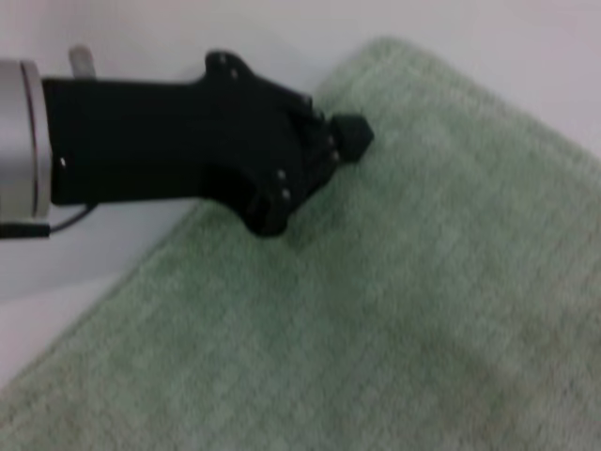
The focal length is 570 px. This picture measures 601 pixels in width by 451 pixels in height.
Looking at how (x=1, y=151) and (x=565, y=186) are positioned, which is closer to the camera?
(x=1, y=151)

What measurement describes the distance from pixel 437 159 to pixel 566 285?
3.21 inches

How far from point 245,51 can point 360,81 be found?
0.069 metres

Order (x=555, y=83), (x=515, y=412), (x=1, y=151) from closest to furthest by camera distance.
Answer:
1. (x=1, y=151)
2. (x=515, y=412)
3. (x=555, y=83)

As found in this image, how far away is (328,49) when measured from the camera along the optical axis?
1.041 feet

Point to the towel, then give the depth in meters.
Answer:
[423,311], 0.246 meters

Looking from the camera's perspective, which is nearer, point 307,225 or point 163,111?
point 163,111

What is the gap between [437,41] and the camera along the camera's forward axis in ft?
1.027

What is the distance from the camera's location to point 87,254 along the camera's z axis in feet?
0.894

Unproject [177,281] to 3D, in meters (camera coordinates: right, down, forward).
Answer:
(-0.059, 0.025, 0.261)

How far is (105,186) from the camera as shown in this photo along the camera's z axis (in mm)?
191

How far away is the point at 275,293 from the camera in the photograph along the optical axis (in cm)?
25.5

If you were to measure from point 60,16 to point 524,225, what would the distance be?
288mm

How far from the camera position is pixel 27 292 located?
10.48 inches

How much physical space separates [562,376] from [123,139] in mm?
191

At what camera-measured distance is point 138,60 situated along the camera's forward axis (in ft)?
1.065

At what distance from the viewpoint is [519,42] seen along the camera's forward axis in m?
0.308

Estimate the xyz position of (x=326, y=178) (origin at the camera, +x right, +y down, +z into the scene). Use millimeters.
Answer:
(8, -20, 243)
